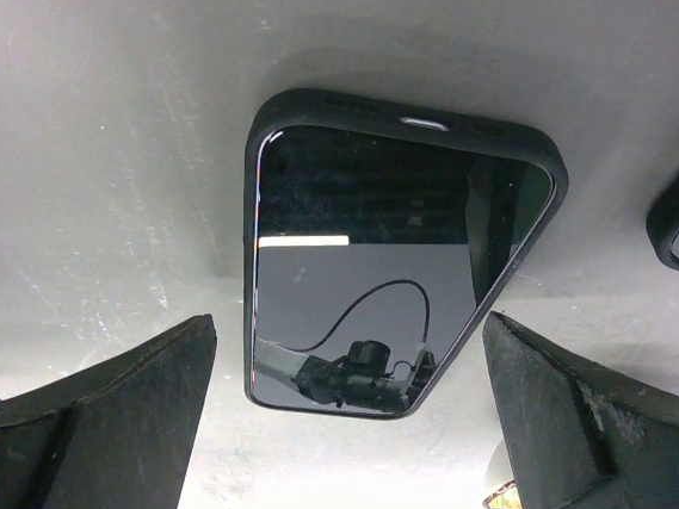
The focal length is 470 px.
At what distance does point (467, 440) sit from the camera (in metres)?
0.25

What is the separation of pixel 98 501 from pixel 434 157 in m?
0.10

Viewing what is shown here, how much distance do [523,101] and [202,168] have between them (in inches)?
3.15

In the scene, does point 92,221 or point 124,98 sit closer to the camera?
point 124,98

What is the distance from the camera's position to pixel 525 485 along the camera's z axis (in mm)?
112

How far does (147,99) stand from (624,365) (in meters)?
0.19

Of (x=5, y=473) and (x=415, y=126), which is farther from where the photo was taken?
(x=415, y=126)

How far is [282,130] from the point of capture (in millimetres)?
102

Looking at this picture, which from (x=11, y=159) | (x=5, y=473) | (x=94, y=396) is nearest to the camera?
(x=5, y=473)

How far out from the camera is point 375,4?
0.296 ft

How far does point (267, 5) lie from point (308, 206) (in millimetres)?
46

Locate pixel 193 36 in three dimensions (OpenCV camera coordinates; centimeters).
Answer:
(-3.0, -4.5, 9.7)

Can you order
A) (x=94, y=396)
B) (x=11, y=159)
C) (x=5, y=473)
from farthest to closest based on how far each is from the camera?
(x=11, y=159), (x=94, y=396), (x=5, y=473)

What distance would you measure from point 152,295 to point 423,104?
0.12 metres

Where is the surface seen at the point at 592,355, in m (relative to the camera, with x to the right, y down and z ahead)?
(0.099, 0.040, 0.179)

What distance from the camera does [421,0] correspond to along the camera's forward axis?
0.09 metres

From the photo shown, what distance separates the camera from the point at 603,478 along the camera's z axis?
77mm

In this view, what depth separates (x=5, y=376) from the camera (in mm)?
226

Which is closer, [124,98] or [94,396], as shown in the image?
[94,396]

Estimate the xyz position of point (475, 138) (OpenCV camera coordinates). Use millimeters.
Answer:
(30, -25, 103)

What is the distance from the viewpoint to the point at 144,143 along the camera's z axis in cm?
11.8

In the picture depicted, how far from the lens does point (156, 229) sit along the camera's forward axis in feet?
0.46

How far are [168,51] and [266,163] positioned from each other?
31mm
